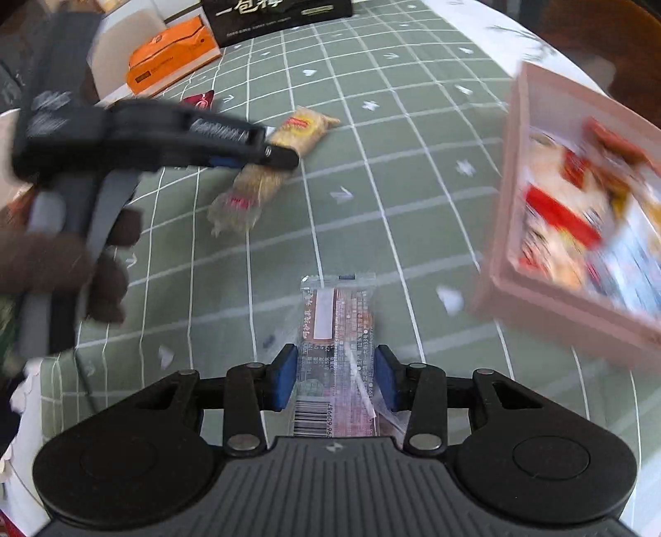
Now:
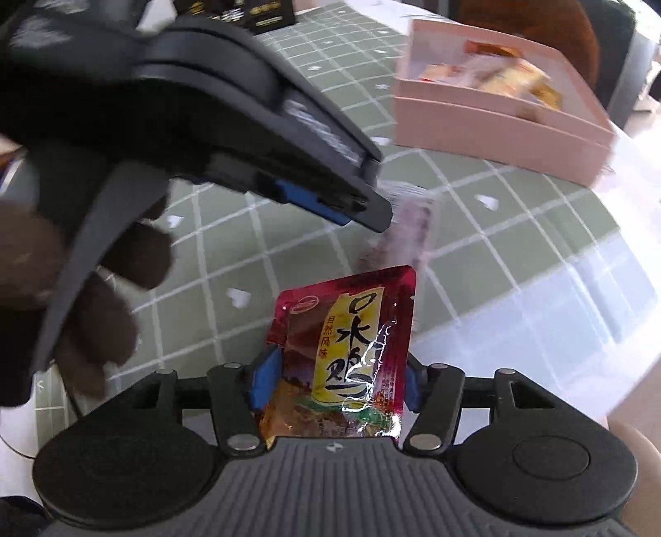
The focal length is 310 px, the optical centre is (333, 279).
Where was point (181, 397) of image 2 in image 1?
on the gripper
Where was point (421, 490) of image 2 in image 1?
on the gripper
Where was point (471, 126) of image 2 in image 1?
[581, 333]
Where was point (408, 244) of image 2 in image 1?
hidden
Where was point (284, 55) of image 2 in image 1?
[330, 71]
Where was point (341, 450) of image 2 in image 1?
on the gripper
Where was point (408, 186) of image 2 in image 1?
hidden
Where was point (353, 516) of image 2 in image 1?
on the gripper
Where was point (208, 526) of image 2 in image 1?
on the gripper
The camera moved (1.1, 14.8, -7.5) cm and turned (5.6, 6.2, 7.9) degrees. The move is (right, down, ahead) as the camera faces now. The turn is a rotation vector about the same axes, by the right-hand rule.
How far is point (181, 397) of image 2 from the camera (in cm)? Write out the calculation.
In image 1: it moves with the camera, so can't triangulate
Estimated depth ~ 7.7 cm
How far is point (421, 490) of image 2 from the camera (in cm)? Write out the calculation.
In image 1: it moves with the camera, so can't triangulate
Estimated depth ~ 4.4 cm
